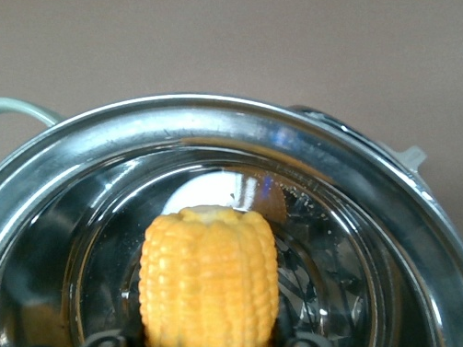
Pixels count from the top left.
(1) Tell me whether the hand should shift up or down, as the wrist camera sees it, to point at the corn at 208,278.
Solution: Up
